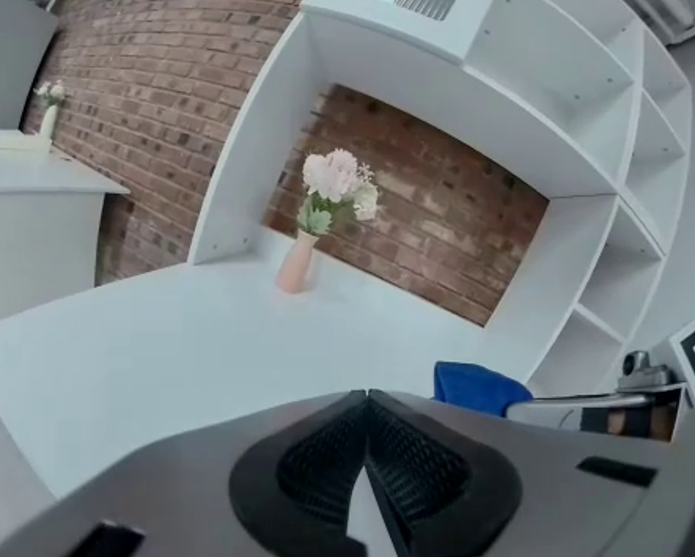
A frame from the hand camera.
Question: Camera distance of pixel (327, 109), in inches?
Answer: Looks like 23.2 in.

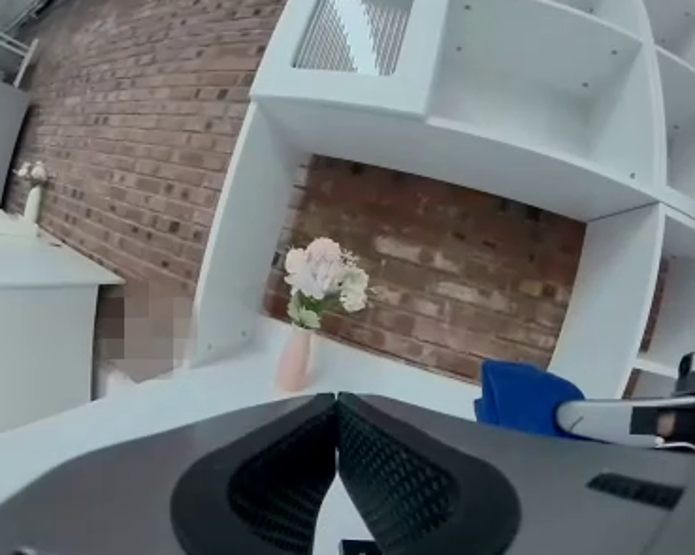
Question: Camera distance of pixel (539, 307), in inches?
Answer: Looks like 25.2 in.

